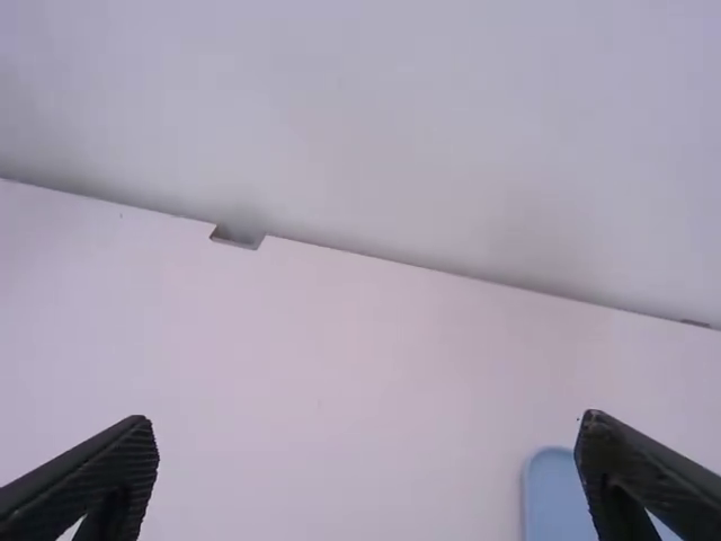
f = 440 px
Input: how about the spot at column 500, row 227, is it farther than 0.29 metres from the camera
(Y/N)
Output: Y
Input: Which sits further from the lens, the spot at column 248, row 342 or the spot at column 316, row 256? Answer in a sentence.
Output: Between the spot at column 248, row 342 and the spot at column 316, row 256, the one that lies farther from the camera is the spot at column 316, row 256.
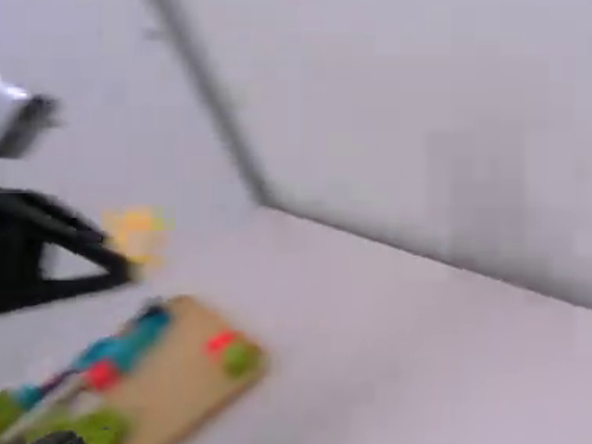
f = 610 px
Input: how about the spot at column 351, row 184, is it farther than 2 metres from the camera
(Y/N)
Output: N
Input: Which sits further from the lens, the spot at column 183, row 443 or the spot at column 284, row 195? Answer in a sentence.
Output: Between the spot at column 183, row 443 and the spot at column 284, row 195, the one that lies farther from the camera is the spot at column 284, row 195.
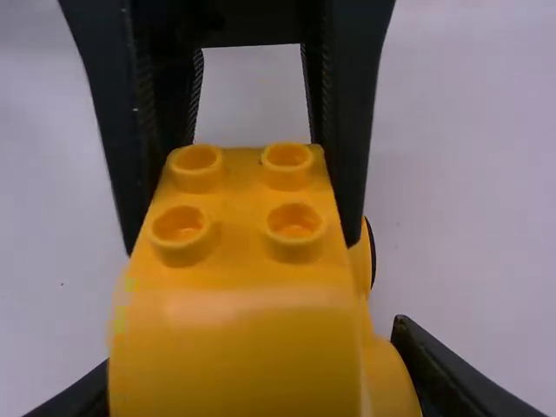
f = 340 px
Input: how about the spot at column 477, row 172, is it farther than 0.09 metres from the camera
(Y/N)
Output: Y
Input: Which sits further from the lens, the spot at column 530, row 340 or the spot at column 221, row 55? Answer in a sentence.
Output: Between the spot at column 530, row 340 and the spot at column 221, row 55, the one that lies farther from the camera is the spot at column 221, row 55.
